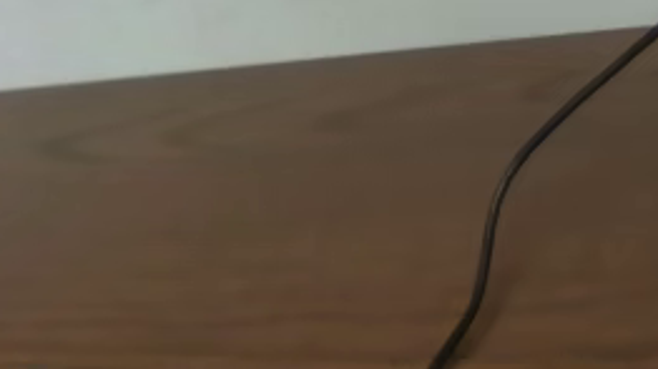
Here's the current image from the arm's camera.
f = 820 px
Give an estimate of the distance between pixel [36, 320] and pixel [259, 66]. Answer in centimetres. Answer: They're about 28.6 cm apart.
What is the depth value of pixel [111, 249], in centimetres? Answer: It's roughly 47.2 cm from the lens.
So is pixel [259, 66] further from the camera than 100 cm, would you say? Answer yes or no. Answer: No
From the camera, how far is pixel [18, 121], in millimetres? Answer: It's roughly 654 mm from the lens.
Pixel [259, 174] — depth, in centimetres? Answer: Somewhere near 50.8 cm.
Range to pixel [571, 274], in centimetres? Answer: It's about 36.6 cm away.
